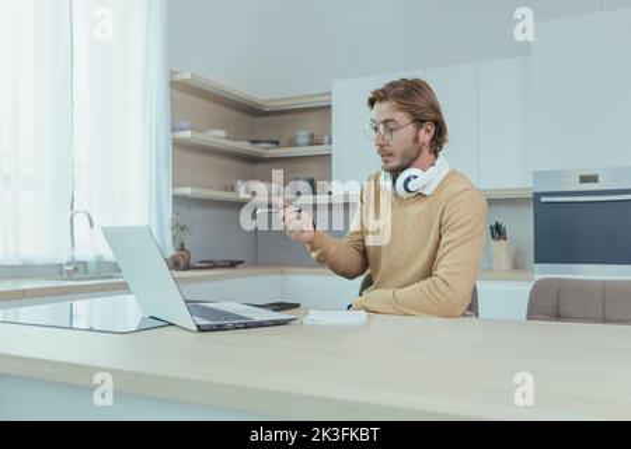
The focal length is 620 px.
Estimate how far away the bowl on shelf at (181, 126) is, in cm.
333.2
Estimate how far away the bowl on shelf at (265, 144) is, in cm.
394.5
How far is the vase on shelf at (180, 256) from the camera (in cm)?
322.1
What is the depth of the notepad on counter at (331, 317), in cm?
128.9
